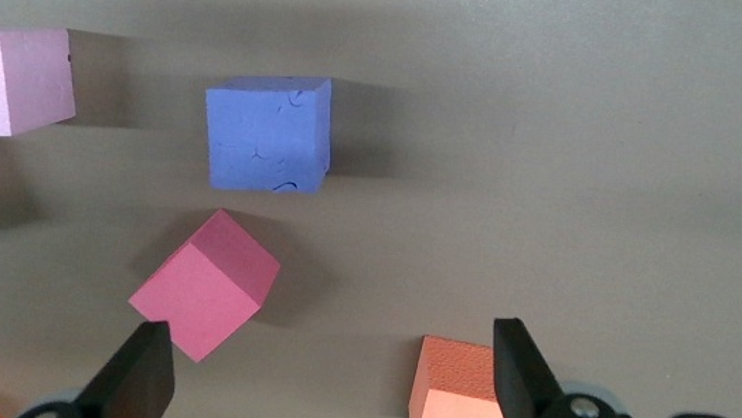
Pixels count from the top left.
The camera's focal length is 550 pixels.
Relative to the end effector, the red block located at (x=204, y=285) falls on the left.
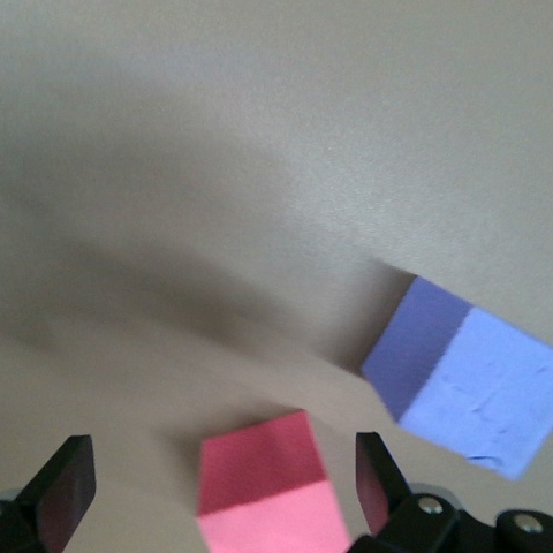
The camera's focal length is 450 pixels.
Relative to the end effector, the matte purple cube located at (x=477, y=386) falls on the right.
